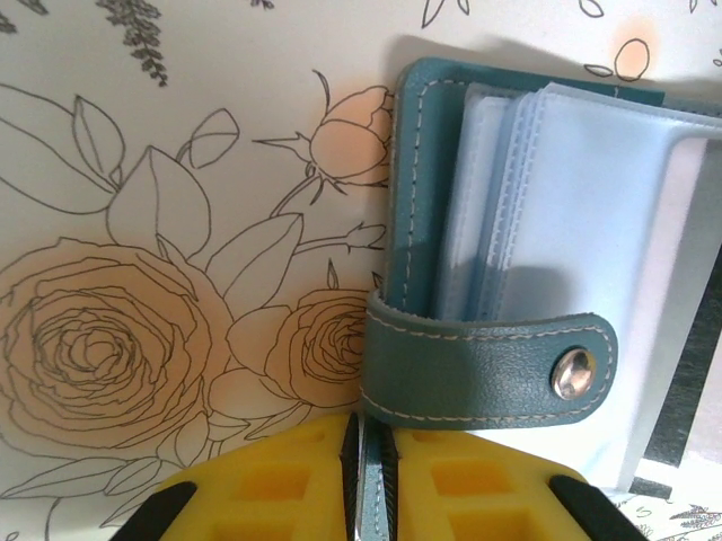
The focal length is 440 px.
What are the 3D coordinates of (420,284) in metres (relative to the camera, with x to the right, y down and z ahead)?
(0.010, 0.002, 0.081)

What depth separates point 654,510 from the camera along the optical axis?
5.40 inches

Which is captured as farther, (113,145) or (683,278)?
(683,278)

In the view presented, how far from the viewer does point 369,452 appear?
0.09 meters

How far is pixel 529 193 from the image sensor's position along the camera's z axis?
0.08 metres

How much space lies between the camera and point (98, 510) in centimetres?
8.2

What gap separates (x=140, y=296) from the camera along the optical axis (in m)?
0.07

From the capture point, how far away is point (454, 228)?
3.06 inches

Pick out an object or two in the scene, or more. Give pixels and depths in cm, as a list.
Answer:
- closing strap (486, 366): 7.0 cm

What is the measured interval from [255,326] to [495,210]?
4.8 centimetres

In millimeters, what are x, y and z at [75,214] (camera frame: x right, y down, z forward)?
(-44, -9, 66)

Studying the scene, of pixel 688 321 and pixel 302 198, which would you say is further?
pixel 688 321

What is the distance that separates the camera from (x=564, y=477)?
0.204 feet

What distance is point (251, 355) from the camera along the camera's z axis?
8.2 cm

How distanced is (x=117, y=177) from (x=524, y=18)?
74mm

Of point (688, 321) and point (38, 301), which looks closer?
point (38, 301)

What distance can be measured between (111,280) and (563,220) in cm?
8.0
